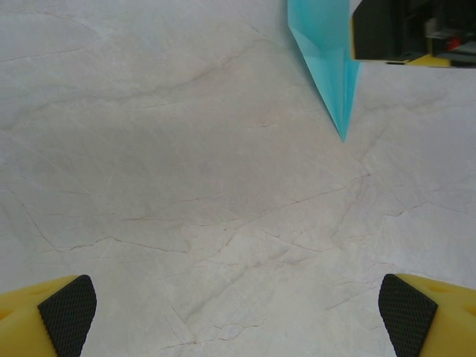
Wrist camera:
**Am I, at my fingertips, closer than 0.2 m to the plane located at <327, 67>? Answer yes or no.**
No

